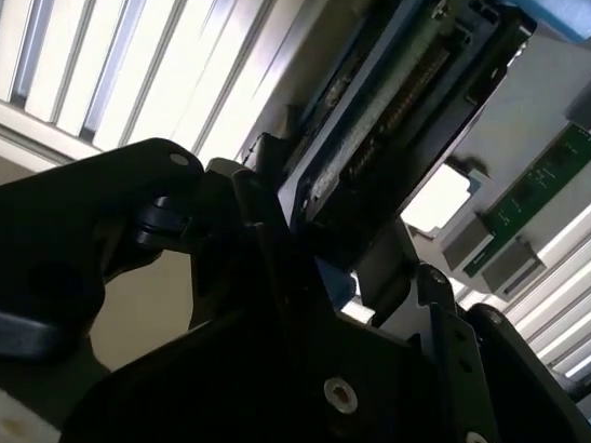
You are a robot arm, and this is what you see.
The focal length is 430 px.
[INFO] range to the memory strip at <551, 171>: 24.0cm
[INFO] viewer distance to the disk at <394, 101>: 10.8cm
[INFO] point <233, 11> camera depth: 22.3cm
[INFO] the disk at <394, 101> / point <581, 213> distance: 23.3cm
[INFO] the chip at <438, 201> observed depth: 25.6cm
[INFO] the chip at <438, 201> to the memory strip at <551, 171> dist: 6.6cm
